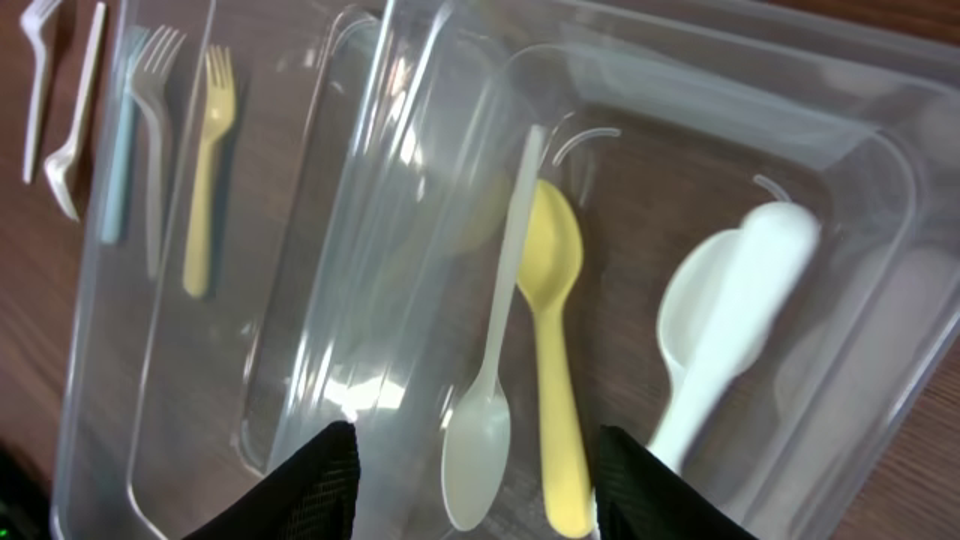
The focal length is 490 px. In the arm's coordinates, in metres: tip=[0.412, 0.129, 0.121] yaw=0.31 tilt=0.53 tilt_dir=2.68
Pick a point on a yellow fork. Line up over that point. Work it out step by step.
Yellow fork: pixel (221, 96)
Where the gripper would land: (592, 329)
Gap right in the image: about -0.232 m
Gap up in the image: about 0.128 m
Image right, in the arm's axes = (cos(yaw), sin(yaw)) = (cos(0.31), sin(0.31)) = (0.952, 0.305)
Image up, in the arm's axes = (-sin(yaw), cos(yaw)) = (-0.305, 0.952)
Move = gap right * image right + gap up * image up = -0.232 * (0.952, 0.305) + 0.128 * (-0.305, 0.952) = (-0.260, 0.051) m
New position = tip + move = (0.412, 0.129) + (-0.260, 0.051) = (0.152, 0.180) m
Distance to move = sqrt((-0.260)^2 + 0.051^2) = 0.265 m
Lined up before the move (within 0.02 m)? 0.265 >= 0.02, so no
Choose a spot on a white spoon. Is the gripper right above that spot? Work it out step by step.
White spoon: pixel (738, 275)
Where the gripper would land: (592, 329)
Gap right in the image: about 0.056 m
Gap up in the image: about 0.026 m
Image right, in the arm's axes = (cos(yaw), sin(yaw)) = (cos(0.31), sin(0.31)) = (0.952, 0.305)
Image up, in the arm's axes = (-sin(yaw), cos(yaw)) = (-0.305, 0.952)
Move = gap right * image right + gap up * image up = 0.056 * (0.952, 0.305) + 0.026 * (-0.305, 0.952) = (0.045, 0.042) m
New position = tip + move = (0.412, 0.129) + (0.045, 0.042) = (0.457, 0.171) m
Distance to move = sqrt(0.045^2 + 0.042^2) = 0.062 m
Lined up (within 0.02 m)? 0.062 >= 0.02, so no
